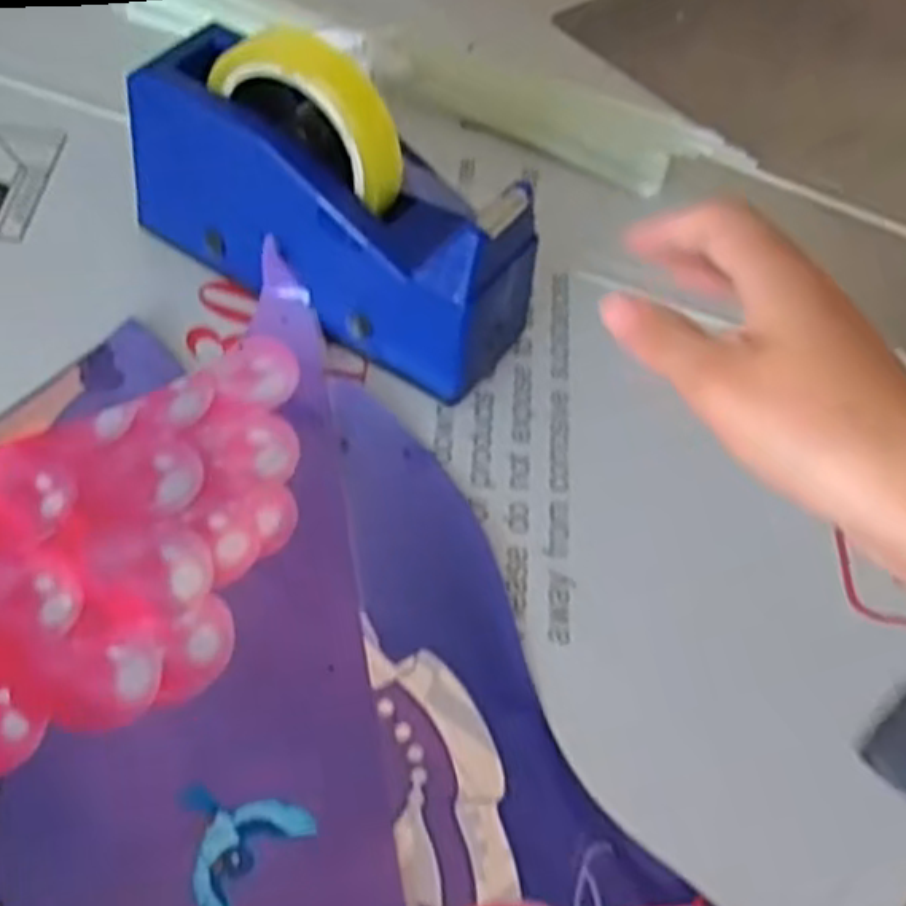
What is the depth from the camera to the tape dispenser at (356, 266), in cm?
52.5
